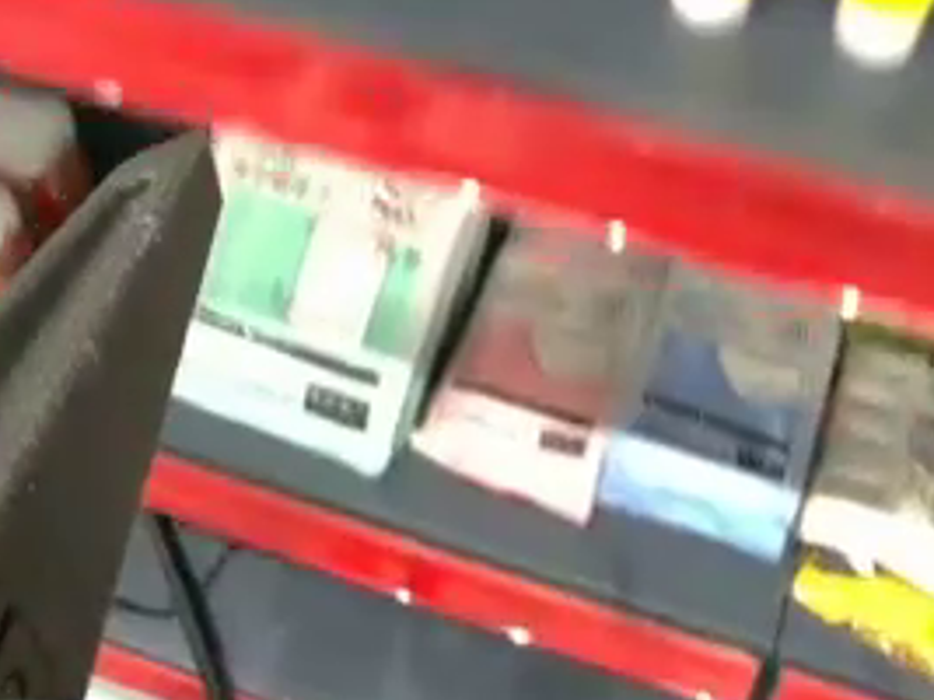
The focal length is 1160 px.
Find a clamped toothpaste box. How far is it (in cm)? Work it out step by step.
Location: (704, 463)
Edge pixels: (645, 382), (814, 439)
Size in the image = √((814 - 645)² + (439 - 382)²) = 178 px
True size ≈ 10.8 cm
Depth = focal length · true size / size in the image = 1160 · 10.8 / 178 = 70.4 cm
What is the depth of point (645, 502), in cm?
69.8
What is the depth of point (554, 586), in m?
0.69
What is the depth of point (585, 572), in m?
0.69
